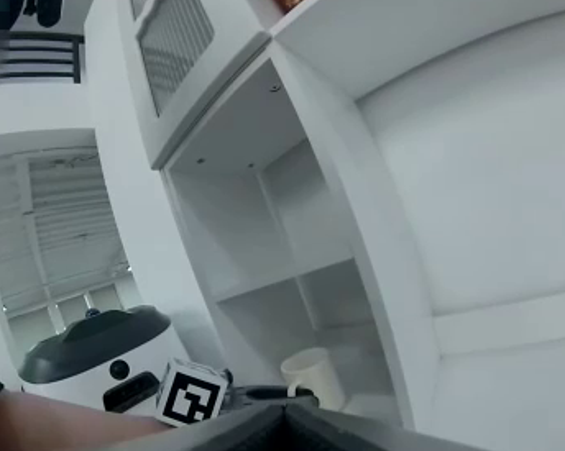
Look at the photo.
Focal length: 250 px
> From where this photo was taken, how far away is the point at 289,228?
58.2 cm.
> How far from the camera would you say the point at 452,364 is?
32.2 cm.
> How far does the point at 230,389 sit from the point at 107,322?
53.3 cm.
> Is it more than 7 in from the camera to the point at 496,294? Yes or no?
Yes.
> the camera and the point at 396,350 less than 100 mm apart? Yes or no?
No.
